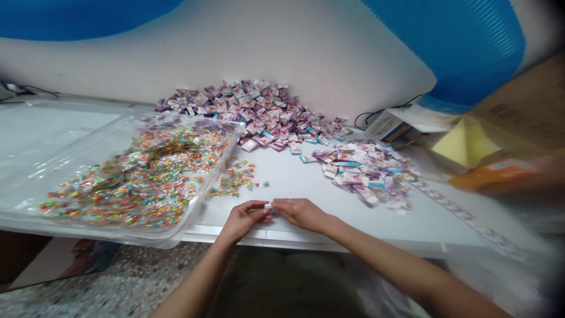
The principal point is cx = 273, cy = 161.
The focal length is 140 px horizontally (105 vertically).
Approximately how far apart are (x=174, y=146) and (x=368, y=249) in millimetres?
602

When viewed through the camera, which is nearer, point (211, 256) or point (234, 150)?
point (211, 256)

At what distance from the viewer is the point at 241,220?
0.949 ft

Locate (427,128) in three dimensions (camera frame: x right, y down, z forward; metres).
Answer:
(0.558, -0.158, 0.510)

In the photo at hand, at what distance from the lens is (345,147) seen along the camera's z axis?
574mm

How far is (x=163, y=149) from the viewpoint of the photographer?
1.481 ft

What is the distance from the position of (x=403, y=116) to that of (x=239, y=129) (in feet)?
2.15

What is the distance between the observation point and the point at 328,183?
480 mm

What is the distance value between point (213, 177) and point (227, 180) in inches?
1.82

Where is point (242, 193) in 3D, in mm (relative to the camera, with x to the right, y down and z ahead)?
(-96, 133, 427)

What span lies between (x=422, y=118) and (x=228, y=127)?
737 millimetres

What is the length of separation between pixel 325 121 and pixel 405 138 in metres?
0.44

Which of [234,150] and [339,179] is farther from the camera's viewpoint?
[234,150]

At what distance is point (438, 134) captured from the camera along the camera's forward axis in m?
0.64

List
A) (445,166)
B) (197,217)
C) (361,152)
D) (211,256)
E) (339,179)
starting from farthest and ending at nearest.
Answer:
(445,166)
(361,152)
(339,179)
(197,217)
(211,256)

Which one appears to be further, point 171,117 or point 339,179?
point 171,117

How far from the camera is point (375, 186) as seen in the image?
1.427ft

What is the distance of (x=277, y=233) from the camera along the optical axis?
35.8 centimetres

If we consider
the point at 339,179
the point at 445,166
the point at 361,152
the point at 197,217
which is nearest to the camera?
the point at 197,217

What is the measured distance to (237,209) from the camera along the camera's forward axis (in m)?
0.32

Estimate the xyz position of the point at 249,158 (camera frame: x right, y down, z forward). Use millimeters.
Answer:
(-94, -12, 535)

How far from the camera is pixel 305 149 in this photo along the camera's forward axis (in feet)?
1.96

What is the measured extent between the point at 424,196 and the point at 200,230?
2.384ft
